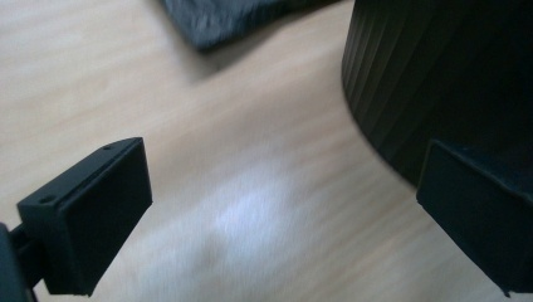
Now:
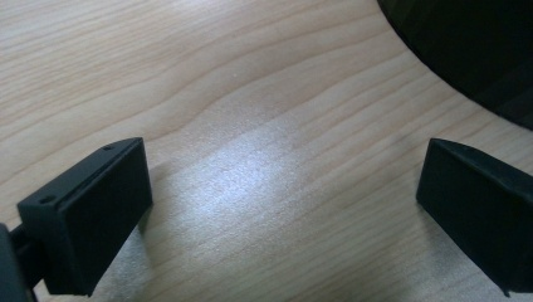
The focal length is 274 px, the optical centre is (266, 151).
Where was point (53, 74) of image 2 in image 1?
hidden
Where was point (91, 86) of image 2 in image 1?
hidden
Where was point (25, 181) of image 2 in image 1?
hidden
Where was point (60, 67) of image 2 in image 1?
hidden
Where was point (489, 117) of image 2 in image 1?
hidden
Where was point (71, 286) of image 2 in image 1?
on the gripper
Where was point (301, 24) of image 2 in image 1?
[293, 125]
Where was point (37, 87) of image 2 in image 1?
hidden
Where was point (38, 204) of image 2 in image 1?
on the gripper
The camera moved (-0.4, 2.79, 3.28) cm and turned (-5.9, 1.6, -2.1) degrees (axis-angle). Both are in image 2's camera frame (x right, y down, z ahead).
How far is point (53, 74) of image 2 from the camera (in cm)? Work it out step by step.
Same point in image 1: hidden, so can't triangulate
Estimated depth ≈ 11.4 cm
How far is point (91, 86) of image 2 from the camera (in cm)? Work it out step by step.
Same point in image 1: hidden, so can't triangulate
Estimated depth ≈ 11.2 cm
